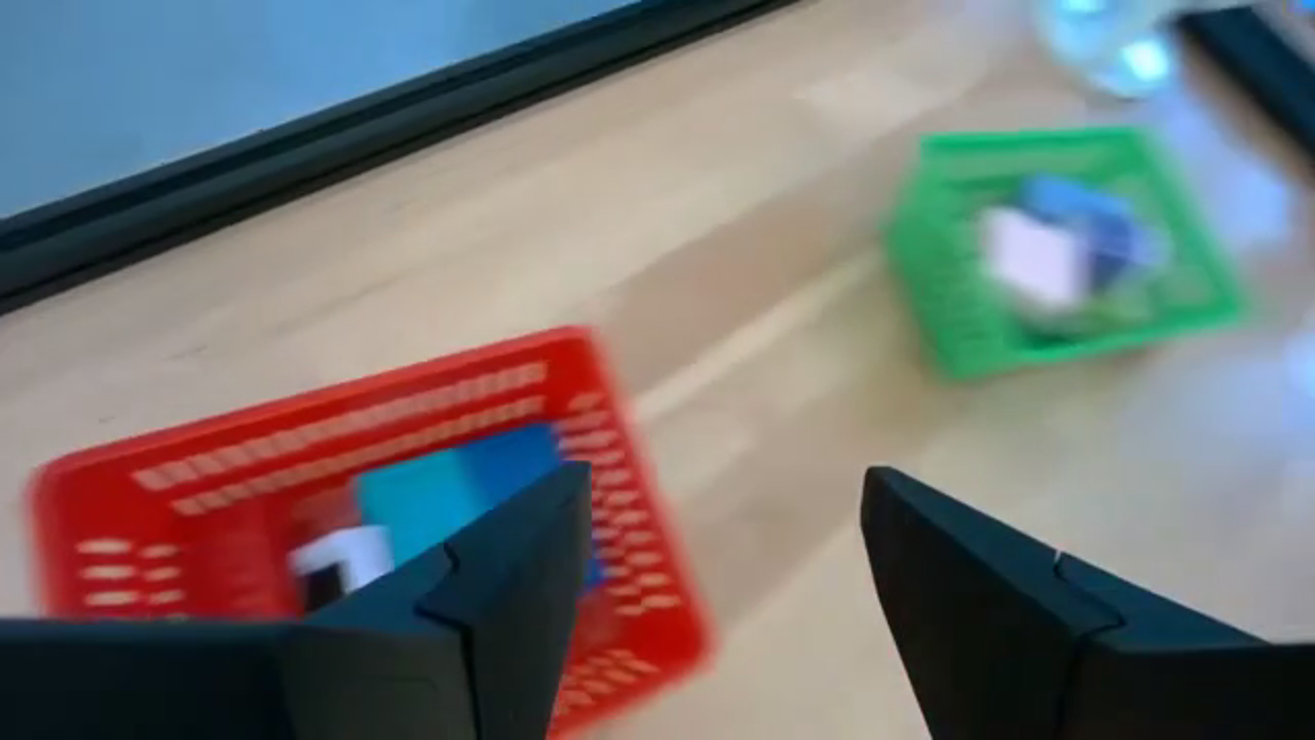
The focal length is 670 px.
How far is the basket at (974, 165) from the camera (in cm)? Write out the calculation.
Actual size ≈ 15.4 cm
Edges: (893, 267), (1196, 212)
Size in the image = √((1196 - 893)² + (267 - 212)²) = 308 px
Distance from the camera = focal length · actual size / size in the image = 670 · 15.4 / 308 = 33.5 cm
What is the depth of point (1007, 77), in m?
0.43
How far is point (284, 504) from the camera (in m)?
0.22
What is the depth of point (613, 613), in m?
0.24
